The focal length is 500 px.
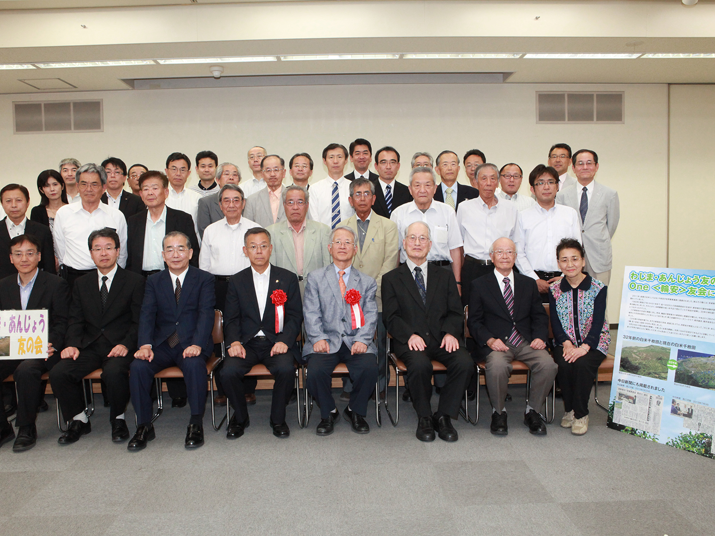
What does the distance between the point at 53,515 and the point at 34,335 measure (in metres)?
1.39

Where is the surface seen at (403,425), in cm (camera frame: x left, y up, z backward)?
(-34, -115, -364)

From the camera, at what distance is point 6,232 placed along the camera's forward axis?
12.8 ft

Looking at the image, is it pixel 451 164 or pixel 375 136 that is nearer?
pixel 451 164

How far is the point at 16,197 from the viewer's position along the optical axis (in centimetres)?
390

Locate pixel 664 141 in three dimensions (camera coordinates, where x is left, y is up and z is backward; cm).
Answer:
(-450, 186, -742)

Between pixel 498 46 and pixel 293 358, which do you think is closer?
pixel 293 358

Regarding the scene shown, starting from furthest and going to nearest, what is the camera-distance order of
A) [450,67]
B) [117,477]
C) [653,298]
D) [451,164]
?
[450,67] → [451,164] → [653,298] → [117,477]

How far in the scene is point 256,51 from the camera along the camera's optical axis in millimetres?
5681

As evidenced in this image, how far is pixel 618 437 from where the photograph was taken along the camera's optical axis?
3.41 meters

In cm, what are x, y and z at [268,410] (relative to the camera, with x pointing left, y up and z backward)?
(72, -115, -400)

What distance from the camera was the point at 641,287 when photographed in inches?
140

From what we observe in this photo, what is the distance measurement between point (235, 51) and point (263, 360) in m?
3.85

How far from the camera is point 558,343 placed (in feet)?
12.2

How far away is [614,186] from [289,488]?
6.74 metres

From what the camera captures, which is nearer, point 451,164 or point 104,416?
point 104,416

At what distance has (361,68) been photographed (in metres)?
6.52

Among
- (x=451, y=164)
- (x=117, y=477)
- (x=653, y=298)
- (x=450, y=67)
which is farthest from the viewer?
(x=450, y=67)

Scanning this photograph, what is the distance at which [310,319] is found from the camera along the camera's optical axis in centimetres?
366

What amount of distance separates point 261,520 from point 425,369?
59.2 inches

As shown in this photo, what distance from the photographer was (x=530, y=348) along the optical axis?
3663mm

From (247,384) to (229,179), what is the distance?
1.98 meters

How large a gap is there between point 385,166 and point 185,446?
2864 millimetres
